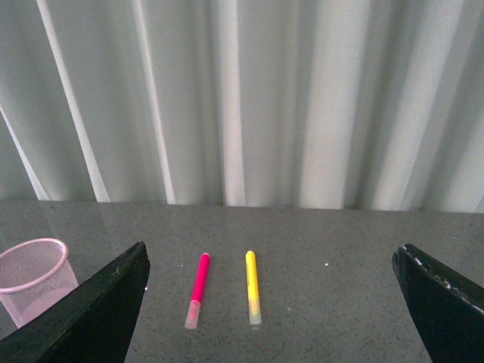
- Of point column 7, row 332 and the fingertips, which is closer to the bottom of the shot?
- point column 7, row 332
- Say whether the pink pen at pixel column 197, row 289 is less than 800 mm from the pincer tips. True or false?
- true
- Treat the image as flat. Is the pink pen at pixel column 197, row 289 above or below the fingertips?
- below
